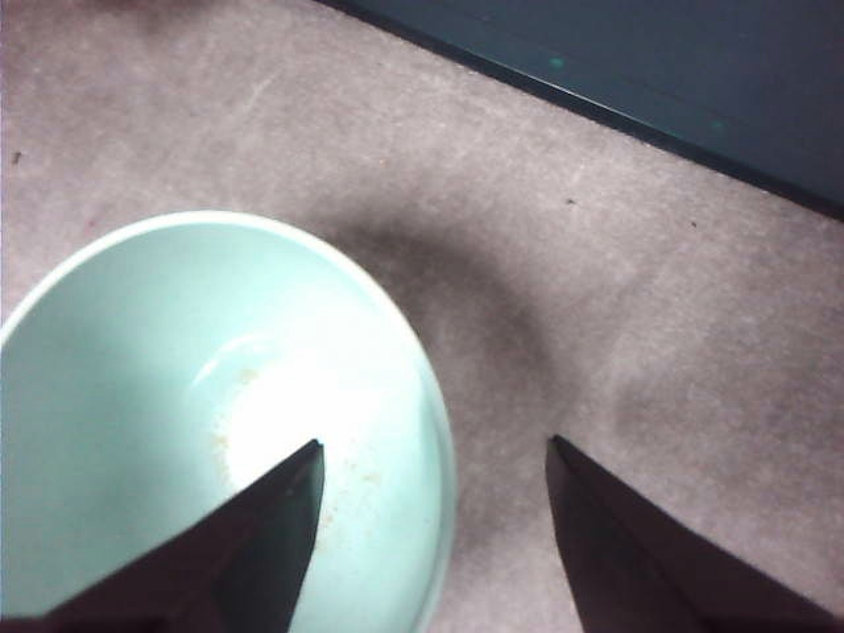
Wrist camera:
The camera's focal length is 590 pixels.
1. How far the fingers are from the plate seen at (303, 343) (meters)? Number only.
0.067
